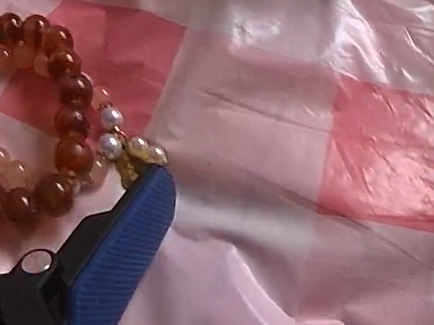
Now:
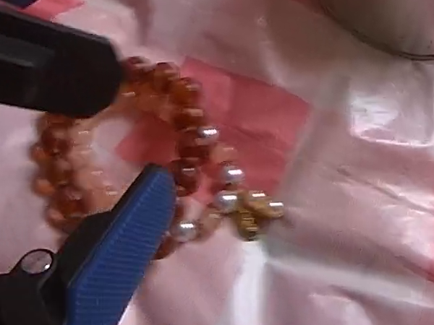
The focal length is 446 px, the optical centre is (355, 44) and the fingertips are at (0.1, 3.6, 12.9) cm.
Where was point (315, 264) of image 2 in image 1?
[189, 205]
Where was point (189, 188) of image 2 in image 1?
[77, 135]
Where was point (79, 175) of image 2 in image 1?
out of view
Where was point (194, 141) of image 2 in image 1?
[74, 85]
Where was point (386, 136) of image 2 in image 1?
[269, 52]
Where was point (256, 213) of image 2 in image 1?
[137, 160]
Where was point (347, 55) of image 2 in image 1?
out of view
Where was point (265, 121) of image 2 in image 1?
[136, 51]
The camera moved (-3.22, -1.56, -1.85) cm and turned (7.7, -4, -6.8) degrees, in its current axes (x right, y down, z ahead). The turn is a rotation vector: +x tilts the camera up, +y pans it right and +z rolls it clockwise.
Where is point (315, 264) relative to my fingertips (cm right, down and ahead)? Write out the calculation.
Same point in image 1: (189, 205)
Lens distortion: too large to triangulate
Depth ≈ 12.8 cm
Right of the camera ≈ -1.3 cm
Down from the camera ≈ 7.0 cm
Offset = (right, down, depth) - fingertips = (-1.3, 7.0, 12.8) - (0.1, 3.6, 12.9) = (-1.4, 3.4, -0.1) cm
Between the fingers? no
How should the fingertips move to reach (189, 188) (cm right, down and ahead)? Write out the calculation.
Same point in image 1: (77, 135)
Lens distortion: too large to triangulate
Depth ≈ 12.8 cm
Right of the camera ≈ -5.2 cm
Down from the camera ≈ 4.5 cm
Offset = (right, down, depth) - fingertips = (-5.2, 4.5, 12.8) - (0.1, 3.6, 12.9) = (-5.3, 0.9, -0.1) cm
Between the fingers? no
